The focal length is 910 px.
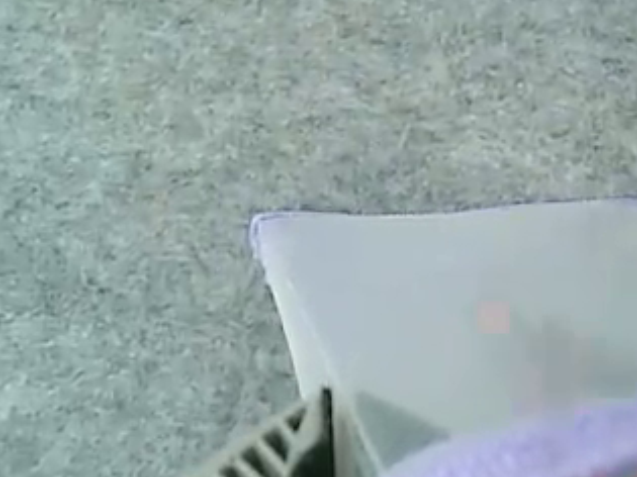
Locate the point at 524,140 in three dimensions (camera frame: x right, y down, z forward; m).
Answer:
(0.071, -0.034, 0.309)

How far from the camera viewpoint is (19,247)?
1.000 ft

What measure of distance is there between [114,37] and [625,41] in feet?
0.596

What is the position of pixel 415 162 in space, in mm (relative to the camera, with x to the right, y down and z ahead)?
(33, -26, 308)

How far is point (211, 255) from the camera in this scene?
0.300m

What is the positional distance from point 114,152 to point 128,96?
2.2 centimetres

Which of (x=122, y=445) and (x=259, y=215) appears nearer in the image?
(x=122, y=445)

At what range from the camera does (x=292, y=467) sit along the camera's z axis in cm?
11.7

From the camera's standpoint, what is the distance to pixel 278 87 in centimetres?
32.2

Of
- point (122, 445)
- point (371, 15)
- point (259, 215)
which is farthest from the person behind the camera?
point (371, 15)

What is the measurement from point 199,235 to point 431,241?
0.249 feet

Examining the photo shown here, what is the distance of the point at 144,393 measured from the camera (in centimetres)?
28.4

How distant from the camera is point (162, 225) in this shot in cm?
30.5

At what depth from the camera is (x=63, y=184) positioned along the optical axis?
312 millimetres

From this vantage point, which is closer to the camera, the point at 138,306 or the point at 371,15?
the point at 138,306

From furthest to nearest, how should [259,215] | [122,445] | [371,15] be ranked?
[371,15]
[259,215]
[122,445]

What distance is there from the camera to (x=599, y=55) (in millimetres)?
320

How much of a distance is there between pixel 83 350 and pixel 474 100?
15.3cm

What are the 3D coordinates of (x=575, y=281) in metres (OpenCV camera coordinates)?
(0.074, 0.012, 0.258)

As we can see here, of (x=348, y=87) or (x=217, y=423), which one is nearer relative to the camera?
(x=217, y=423)

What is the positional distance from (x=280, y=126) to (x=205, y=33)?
1.82 inches

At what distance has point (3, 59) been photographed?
333 millimetres

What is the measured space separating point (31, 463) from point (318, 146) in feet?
0.438
